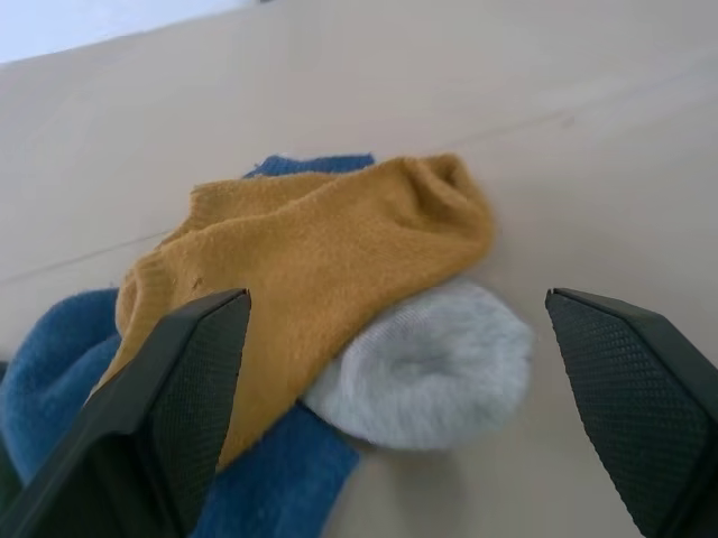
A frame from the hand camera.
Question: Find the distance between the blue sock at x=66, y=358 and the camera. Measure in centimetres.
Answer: I'd say 14.4 centimetres.

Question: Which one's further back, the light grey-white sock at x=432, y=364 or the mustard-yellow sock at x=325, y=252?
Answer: Looks like the mustard-yellow sock.

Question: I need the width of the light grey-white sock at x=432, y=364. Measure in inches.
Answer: Close to 2.5 inches.

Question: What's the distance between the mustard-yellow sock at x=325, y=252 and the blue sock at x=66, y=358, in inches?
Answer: Approximately 3.7 inches.

